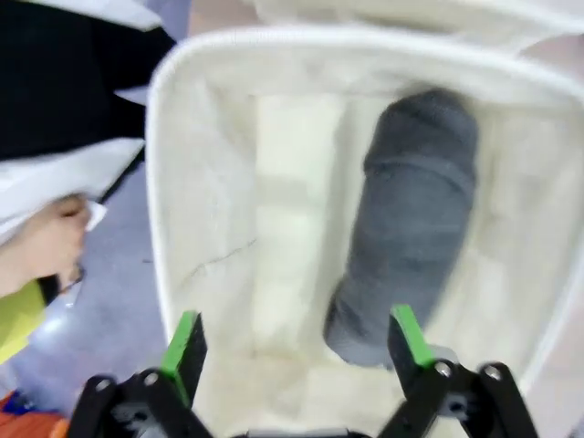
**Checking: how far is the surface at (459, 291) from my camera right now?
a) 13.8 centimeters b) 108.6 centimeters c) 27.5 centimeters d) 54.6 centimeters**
c)

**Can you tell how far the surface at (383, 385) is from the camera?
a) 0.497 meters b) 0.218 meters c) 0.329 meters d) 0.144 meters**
c)

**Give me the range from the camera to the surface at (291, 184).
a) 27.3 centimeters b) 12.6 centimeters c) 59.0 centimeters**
a)

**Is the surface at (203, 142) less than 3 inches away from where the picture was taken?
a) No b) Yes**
a)

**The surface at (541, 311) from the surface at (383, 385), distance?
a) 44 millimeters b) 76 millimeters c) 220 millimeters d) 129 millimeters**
c)

